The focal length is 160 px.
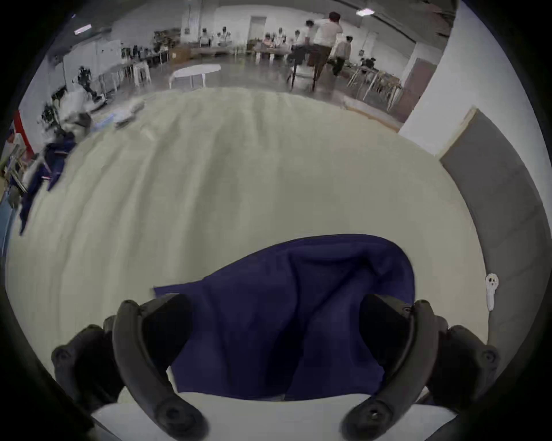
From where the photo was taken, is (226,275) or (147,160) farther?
(147,160)

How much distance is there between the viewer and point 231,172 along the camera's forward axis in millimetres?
202

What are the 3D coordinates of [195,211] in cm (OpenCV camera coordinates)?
(-8.9, -1.1, 16.6)

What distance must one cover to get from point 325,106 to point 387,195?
347mm

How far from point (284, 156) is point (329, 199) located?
95 mm

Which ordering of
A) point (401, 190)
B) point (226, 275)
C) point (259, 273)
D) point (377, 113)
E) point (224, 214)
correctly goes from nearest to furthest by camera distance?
point (259, 273)
point (226, 275)
point (224, 214)
point (401, 190)
point (377, 113)

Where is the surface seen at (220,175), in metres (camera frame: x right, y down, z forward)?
(-0.071, -0.058, 0.196)

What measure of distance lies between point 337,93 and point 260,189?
3322 millimetres

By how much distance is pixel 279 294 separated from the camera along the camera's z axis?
0.303 ft

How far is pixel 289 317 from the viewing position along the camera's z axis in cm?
8.9

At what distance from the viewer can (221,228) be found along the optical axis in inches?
6.38

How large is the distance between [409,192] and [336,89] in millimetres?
3532

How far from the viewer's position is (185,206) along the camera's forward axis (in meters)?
0.166

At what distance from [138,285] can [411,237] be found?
1.205ft

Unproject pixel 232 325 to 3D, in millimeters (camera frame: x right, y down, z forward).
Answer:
(-25, 59, 79)

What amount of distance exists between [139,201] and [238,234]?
14.0 centimetres

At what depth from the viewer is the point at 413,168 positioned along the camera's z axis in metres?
0.332

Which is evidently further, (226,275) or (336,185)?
(336,185)

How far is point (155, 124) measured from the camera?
0.248 m

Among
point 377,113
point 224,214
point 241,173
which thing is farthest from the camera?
point 377,113

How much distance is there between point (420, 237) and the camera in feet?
0.685

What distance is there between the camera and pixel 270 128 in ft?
0.897
